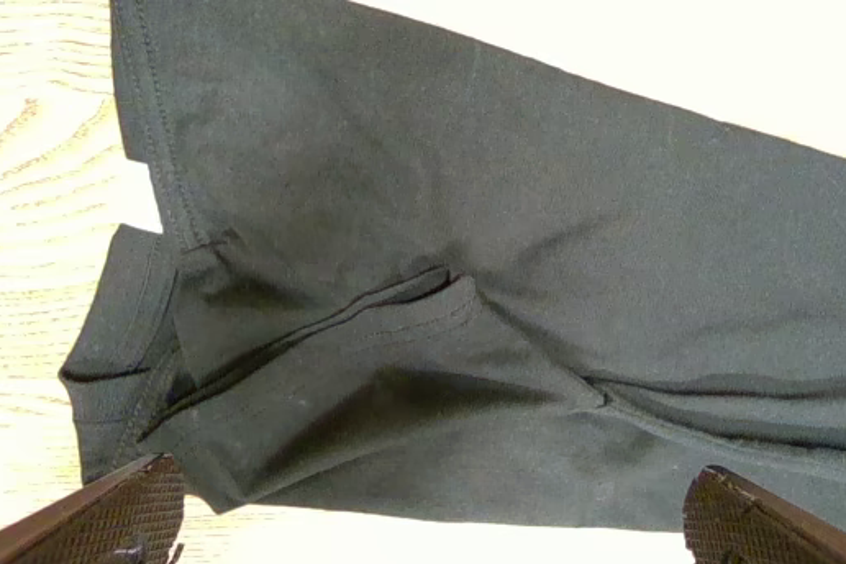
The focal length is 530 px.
Q: Is the black T-shirt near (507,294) less than 350 mm from the gripper's fingertips?
(A) Yes (B) No
A: A
